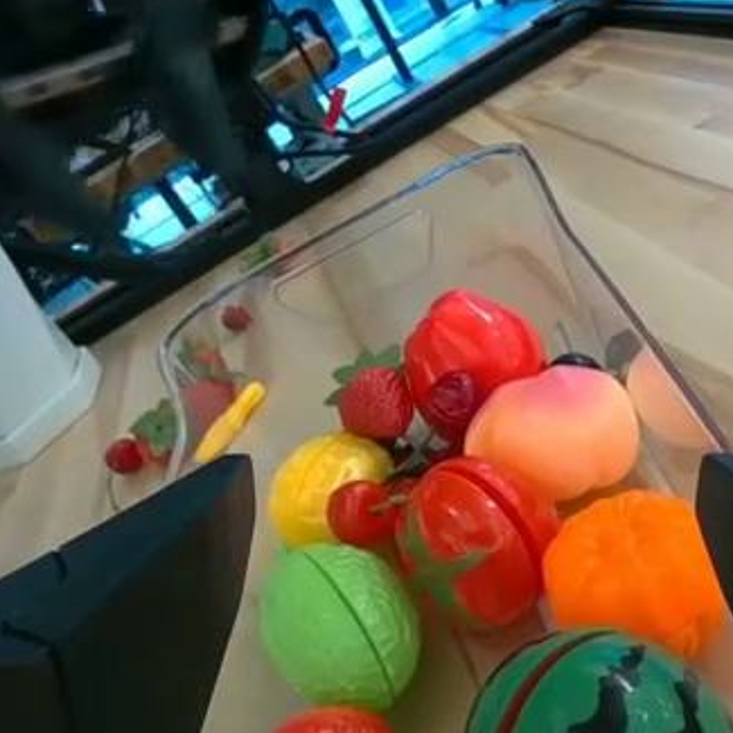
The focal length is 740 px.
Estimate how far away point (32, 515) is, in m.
0.491
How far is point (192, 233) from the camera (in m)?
0.745
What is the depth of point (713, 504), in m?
0.104
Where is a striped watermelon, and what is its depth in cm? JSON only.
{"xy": [594, 702], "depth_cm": 15.1}
